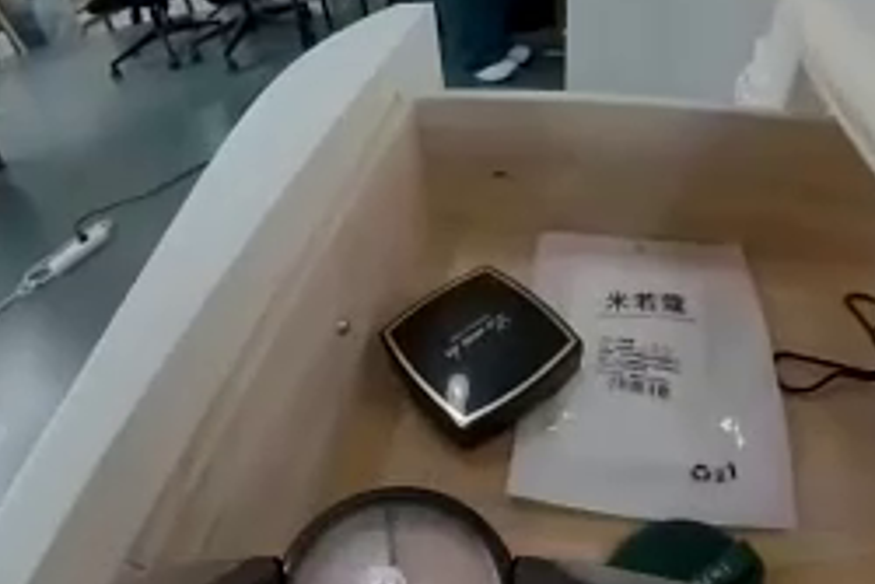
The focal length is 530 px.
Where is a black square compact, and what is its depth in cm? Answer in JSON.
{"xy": [484, 347], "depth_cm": 22.0}
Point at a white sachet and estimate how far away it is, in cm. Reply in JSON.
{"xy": [663, 382], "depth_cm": 21.0}
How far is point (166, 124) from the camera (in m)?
2.04
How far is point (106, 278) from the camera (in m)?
1.40
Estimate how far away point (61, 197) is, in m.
1.78
